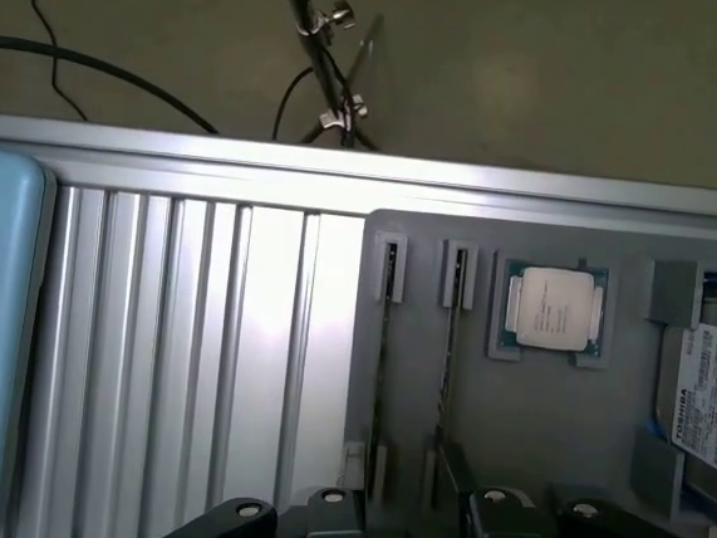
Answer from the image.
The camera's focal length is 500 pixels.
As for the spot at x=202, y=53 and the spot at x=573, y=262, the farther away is the spot at x=202, y=53.
